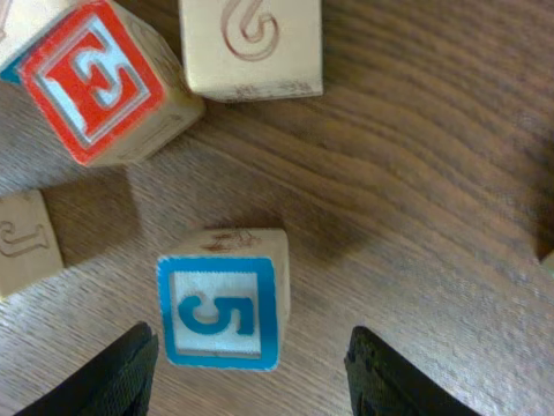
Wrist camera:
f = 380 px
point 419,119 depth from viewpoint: 11 centimeters.
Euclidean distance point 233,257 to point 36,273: 7 centimeters.
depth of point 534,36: 10 centimeters.
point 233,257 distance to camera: 9 centimeters.
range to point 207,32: 8 centimeters.
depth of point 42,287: 13 centimeters.
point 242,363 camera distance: 9 centimeters.
